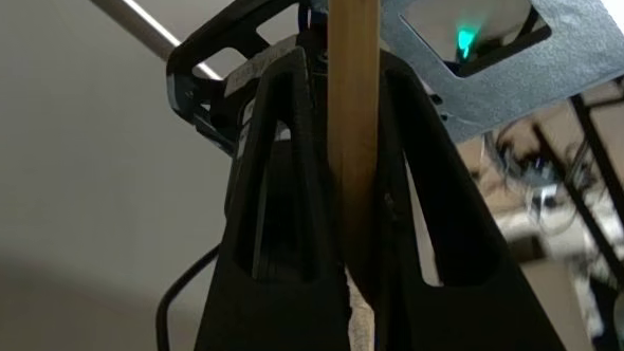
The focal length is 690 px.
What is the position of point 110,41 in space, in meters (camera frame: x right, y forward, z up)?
(-0.151, 0.500, 0.100)

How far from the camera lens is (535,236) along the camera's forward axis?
2.307 m

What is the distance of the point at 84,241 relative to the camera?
1.331ft

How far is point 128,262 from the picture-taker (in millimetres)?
443

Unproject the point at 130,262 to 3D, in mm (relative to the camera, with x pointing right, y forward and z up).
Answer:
(-118, 446, -55)

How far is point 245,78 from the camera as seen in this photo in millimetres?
361

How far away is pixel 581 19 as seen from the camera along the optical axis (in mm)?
316

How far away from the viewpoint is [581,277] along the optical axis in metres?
2.434

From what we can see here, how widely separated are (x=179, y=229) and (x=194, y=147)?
0.309 ft

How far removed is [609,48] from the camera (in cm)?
32.6

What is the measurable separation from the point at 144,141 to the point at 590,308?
7.154 feet

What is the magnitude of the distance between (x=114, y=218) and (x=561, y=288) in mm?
2143

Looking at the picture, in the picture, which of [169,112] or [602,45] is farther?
[169,112]

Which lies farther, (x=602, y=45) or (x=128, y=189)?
(x=128, y=189)

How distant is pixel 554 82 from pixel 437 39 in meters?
0.064

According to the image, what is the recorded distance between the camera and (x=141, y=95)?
521 millimetres

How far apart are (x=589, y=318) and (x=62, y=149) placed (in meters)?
2.243

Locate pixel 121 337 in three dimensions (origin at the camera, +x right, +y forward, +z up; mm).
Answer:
(-114, 415, -95)

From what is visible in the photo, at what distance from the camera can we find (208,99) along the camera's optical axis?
38.9 centimetres

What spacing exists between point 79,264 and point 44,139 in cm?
7.7
